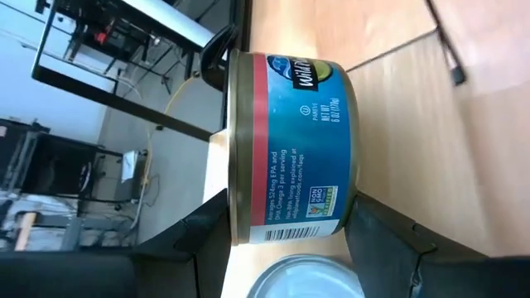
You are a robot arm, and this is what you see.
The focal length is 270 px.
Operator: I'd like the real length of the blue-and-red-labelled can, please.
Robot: 6.4 cm
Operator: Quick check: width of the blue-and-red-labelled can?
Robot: 3.9 cm
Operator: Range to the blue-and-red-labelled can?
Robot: 8.0 cm
